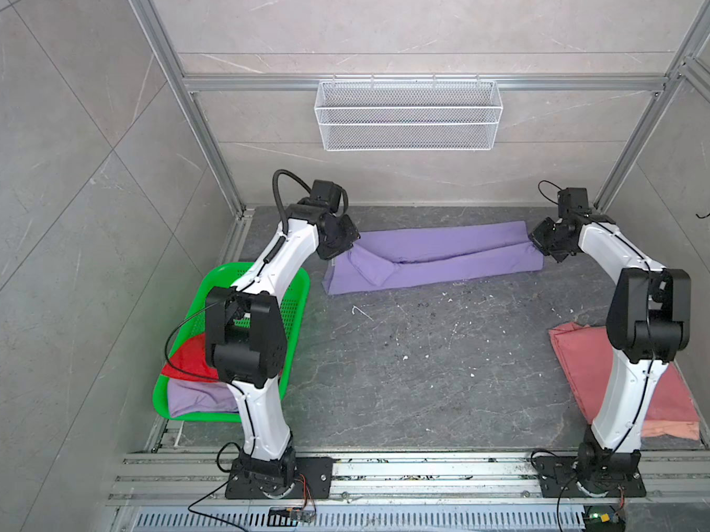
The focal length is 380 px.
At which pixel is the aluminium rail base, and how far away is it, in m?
(153, 495), 0.739 m
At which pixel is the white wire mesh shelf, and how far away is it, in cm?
(466, 119), 89.8 cm
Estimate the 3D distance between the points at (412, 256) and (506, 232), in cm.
30.5
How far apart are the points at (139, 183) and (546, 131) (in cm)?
100.6
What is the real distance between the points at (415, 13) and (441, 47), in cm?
9.2
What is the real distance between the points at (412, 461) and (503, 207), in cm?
77.5
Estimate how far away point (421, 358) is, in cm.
91.3
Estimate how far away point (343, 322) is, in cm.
97.0
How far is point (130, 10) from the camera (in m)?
0.785
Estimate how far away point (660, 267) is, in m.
0.583
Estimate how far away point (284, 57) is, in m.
0.896
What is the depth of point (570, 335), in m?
0.923
